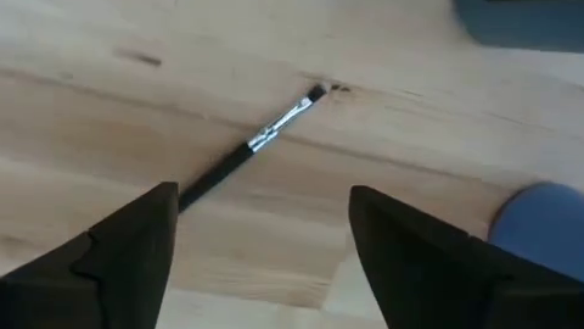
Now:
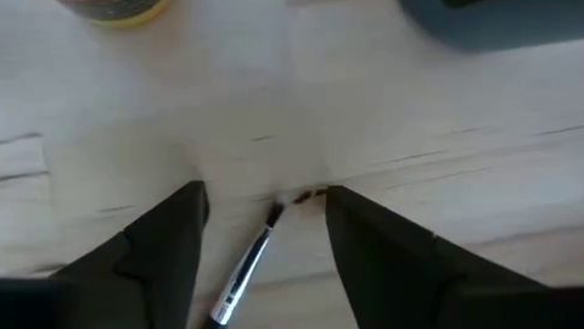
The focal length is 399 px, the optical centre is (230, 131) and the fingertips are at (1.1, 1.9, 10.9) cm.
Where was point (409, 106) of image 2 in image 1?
[419, 58]
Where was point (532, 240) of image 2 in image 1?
[449, 178]
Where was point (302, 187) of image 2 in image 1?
[336, 81]
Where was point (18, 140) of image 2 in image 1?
out of view
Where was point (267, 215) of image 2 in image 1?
[308, 91]
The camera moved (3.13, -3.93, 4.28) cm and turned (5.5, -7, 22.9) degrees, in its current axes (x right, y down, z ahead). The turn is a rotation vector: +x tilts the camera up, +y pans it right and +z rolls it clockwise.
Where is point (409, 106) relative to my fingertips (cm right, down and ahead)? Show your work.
Same point in image 1: (419, 58)
Lens distortion: small
Corrected for the turn = (419, 58) rotated by (-5.5, 7, -22.9) degrees = (437, 13)
Disparity in y = 13 − 106 = -93 px
Pixels from centre = 13 − 131 = -118 px
Depth = (focal length × move down − pixels from centre × move ahead) / disparity = (399 × (-3.93) − (-118) × 4.28) / (-93) = (-1568.07 − (-505.04)) / (-93) = -1063.03 / (-93) = 11.4 cm
Right of the camera = (x − centre x) × depth / focal length = (409 − 230) × 11.4 / 399 = 5.1 cm
Down from the camera = (y − centre y) × depth / focal length = (106 − 131) × 11.4 / 399 = -0.7 cm
From the fingertips = (right, down, depth) − fingertips = (5.1, -0.7, 11.4) − (1.1, 1.9, 10.9) = (4.0, -2.6, 0.5) cm
Between the fingers? no
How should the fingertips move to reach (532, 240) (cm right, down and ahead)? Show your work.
Same point in image 1: (449, 178)
Lens distortion: small
Corrected for the turn = (449, 178) rotated by (-5.5, 7, -22.9) degrees = (527, 114)
Disparity in y = 114 − 240 = -126 px
Pixels from centre = 114 − 131 = -17 px
Depth = (focal length × move down − pixels from centre × move ahead) / disparity = (399 × (-3.93) − (-17) × 4.28) / (-126) = (-1568.07 − (-72.76)) / (-126) = -1495.31 / (-126) = 11.9 cm
Right of the camera = (x − centre x) × depth / focal length = (532 − 230) × 11.9 / 399 = 9.0 cm
Down from the camera = (y − centre y) × depth / focal length = (240 − 131) × 11.9 / 399 = 3.3 cm
From the fingertips = (right, down, depth) − fingertips = (9.0, 3.3, 11.9) − (1.1, 1.9, 10.9) = (7.9, 1.4, 1.0) cm
Between the fingers? no
